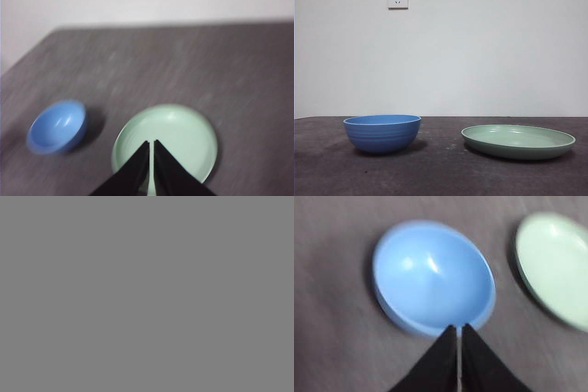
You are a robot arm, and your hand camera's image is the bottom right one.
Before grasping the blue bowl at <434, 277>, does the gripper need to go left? yes
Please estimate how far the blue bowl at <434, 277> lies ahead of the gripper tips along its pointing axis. about 27.6 centimeters
